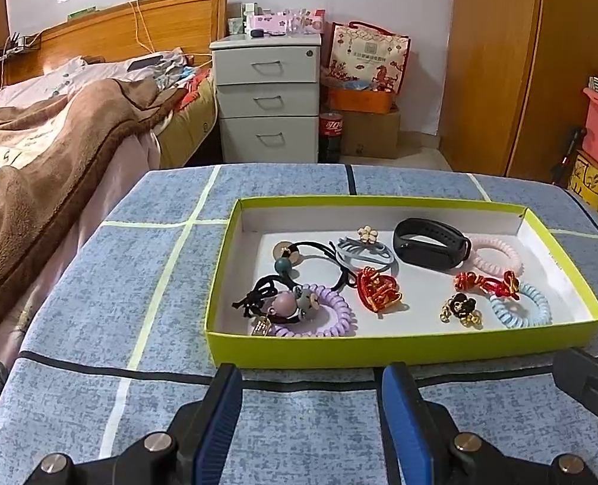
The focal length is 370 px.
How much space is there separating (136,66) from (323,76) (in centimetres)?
81.8

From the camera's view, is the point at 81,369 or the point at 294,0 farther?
the point at 294,0

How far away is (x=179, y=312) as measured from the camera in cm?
24.6

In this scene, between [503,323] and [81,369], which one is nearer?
[81,369]

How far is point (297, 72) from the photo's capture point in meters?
1.217

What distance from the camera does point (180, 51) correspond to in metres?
1.434

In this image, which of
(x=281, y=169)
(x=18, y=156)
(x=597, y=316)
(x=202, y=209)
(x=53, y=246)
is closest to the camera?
(x=597, y=316)

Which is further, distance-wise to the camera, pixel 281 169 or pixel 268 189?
pixel 281 169

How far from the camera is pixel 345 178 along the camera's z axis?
0.400 metres

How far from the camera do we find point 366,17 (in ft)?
4.817

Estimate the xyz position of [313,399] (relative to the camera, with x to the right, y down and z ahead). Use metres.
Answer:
(0.008, 0.088, 0.192)

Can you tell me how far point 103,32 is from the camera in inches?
56.58

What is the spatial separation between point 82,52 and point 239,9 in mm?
845

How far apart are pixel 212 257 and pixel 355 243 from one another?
11.8 centimetres

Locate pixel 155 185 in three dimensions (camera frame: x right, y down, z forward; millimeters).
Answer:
(-166, -69, 401)

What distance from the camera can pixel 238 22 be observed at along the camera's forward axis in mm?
1455

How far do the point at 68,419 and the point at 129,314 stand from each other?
92mm

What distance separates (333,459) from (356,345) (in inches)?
2.48

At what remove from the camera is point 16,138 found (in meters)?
0.919

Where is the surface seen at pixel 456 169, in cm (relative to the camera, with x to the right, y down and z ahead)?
(69.6, -33.8, 149.8)

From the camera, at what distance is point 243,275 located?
0.275 metres

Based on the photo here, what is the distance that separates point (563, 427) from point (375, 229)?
225mm

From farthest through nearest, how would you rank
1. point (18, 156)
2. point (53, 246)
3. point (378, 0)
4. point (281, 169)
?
point (378, 0) > point (18, 156) > point (53, 246) > point (281, 169)
